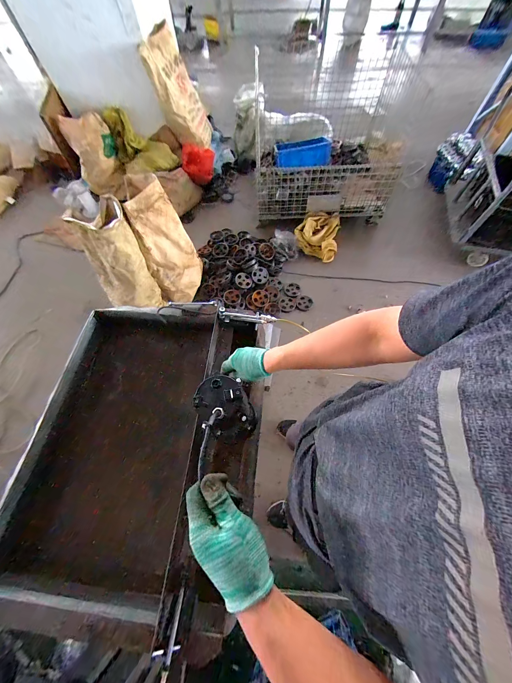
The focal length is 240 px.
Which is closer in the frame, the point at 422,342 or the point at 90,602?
the point at 422,342

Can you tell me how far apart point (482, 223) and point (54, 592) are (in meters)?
2.511

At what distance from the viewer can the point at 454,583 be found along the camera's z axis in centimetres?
17.5

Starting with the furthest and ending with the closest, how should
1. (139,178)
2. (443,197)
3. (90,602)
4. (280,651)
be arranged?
(443,197)
(139,178)
(90,602)
(280,651)

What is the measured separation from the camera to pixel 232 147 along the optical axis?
2119mm

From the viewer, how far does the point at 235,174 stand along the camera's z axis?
201.5cm

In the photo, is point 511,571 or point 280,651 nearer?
point 511,571

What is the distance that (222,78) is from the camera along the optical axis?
1.914 metres

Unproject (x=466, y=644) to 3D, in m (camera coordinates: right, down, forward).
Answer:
(0.138, 0.198, 0.159)

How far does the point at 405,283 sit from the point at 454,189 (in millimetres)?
1062

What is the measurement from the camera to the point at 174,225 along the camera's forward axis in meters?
1.329

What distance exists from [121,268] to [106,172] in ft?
4.355

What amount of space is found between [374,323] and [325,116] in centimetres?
219.6

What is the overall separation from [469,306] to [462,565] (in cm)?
22.1

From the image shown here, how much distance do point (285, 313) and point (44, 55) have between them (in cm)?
209.8

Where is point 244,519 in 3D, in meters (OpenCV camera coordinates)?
(-0.013, 0.209, 0.287)

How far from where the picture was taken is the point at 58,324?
1627 millimetres

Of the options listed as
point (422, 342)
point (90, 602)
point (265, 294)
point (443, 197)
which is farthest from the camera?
point (443, 197)

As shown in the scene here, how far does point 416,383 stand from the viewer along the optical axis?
246 millimetres

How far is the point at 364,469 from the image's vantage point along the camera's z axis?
0.293 meters

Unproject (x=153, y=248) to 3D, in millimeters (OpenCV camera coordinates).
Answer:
(-562, -509, 1332)

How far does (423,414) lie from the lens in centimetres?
22.2

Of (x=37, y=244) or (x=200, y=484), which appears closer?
(x=200, y=484)
